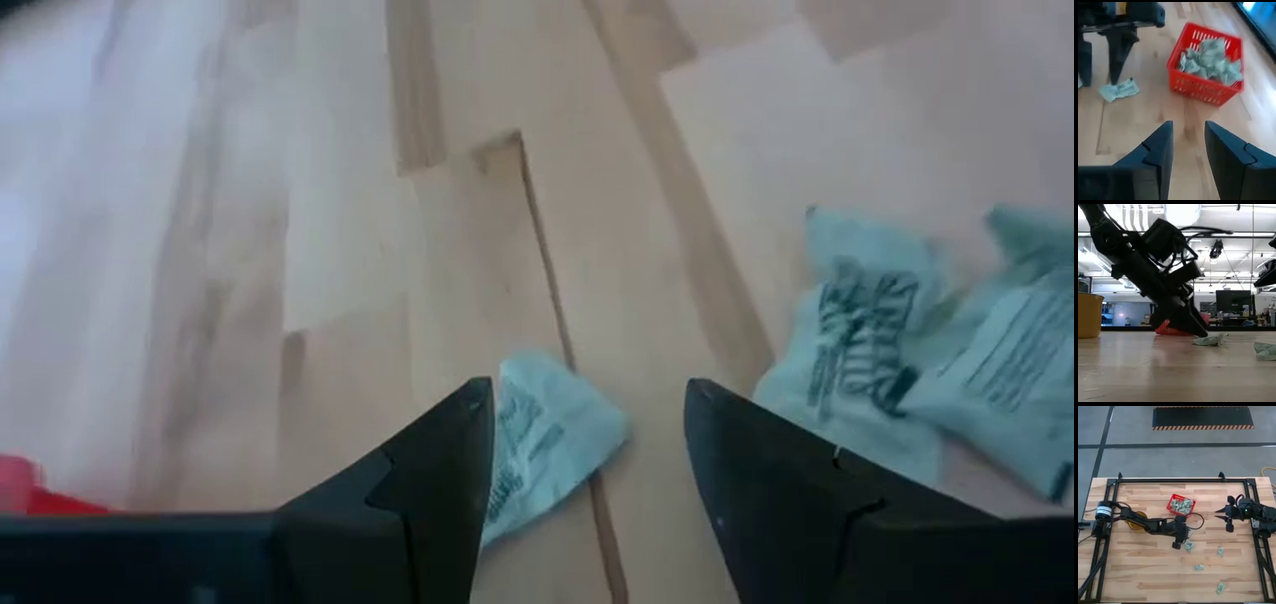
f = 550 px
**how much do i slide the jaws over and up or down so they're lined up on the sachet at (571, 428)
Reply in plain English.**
The gripper is lined up with the sachet at (571, 428) once it moves 4 millimeters to the left and 9 millimeters down.

